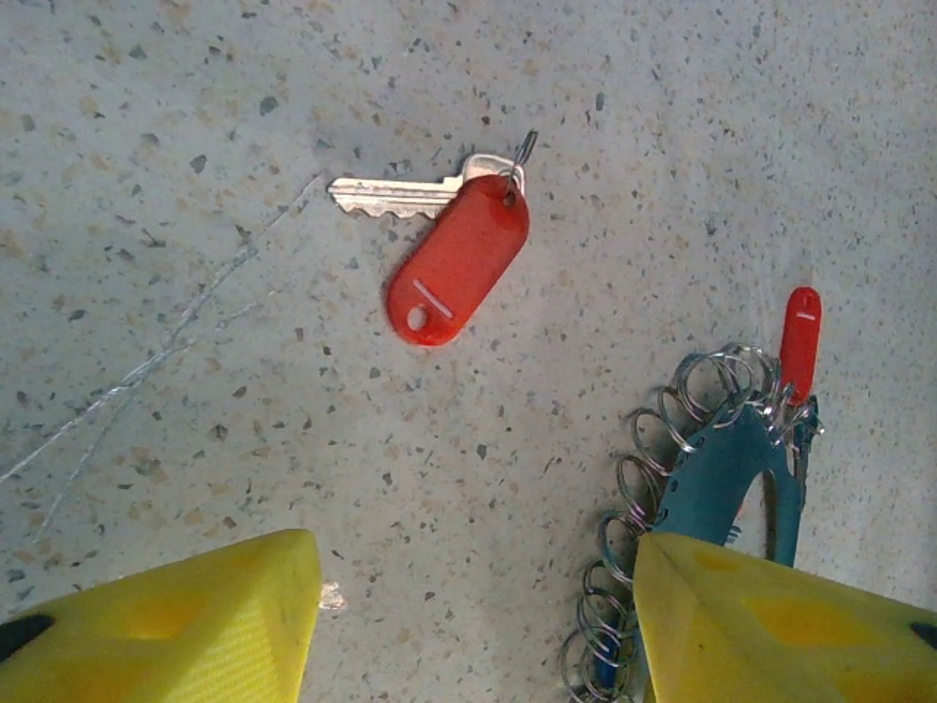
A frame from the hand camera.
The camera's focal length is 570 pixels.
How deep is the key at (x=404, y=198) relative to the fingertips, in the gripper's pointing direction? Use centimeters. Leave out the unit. 6.6
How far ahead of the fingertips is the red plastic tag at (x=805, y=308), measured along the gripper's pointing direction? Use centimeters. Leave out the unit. 15.3
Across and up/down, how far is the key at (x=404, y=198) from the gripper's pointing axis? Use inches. left by 0.7 and up by 1.7
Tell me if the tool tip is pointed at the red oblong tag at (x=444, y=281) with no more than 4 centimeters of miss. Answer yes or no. Yes
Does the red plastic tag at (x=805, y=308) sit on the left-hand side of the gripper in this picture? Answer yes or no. No
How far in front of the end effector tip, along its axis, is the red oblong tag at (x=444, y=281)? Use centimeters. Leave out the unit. 6.3
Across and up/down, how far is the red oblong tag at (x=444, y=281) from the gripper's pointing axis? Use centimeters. left by 0.8 and up by 2.5
